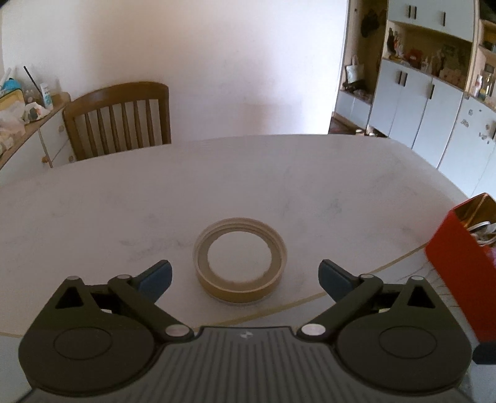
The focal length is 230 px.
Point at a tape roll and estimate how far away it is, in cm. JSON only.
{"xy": [231, 291], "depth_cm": 16.1}
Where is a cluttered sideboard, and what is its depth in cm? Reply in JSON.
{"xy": [419, 62], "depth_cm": 148.1}
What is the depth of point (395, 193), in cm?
29.5
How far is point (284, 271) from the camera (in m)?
0.197
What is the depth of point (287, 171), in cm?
31.5
